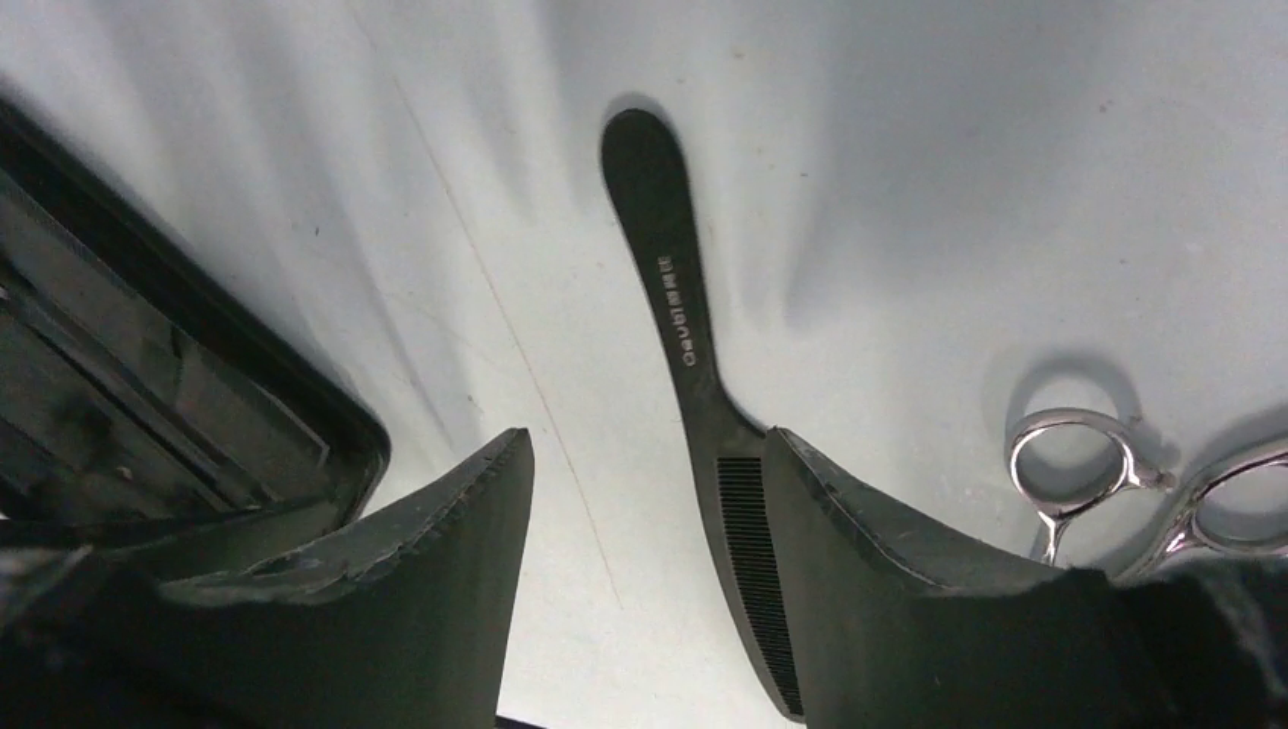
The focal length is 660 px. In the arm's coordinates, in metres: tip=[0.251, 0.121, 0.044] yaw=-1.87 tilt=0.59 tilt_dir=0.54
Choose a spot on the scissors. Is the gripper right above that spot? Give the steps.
Scissors: pixel (1182, 535)
Where the gripper would land: (702, 377)
Error right in the image ≈ 0.111 m
Error up in the image ≈ -0.012 m
Image right, in the arm's axes = (cos(yaw), sin(yaw)) = (cos(-1.87), sin(-1.87)) = (-0.295, -0.956)
Image up, in the arm's axes = (-sin(yaw), cos(yaw)) = (0.956, -0.295)
Move = error right * image right + error up * image up = 0.111 * (-0.295, -0.956) + (-0.012) * (0.956, -0.295) = (-0.044, -0.103) m
Target = tip + move = (0.251, 0.121) + (-0.044, -0.103) = (0.207, 0.018) m
Distance to move = sqrt((-0.044)^2 + (-0.103)^2) = 0.112 m
Lined up (within 0.02 m)? 0.112 >= 0.02, so no
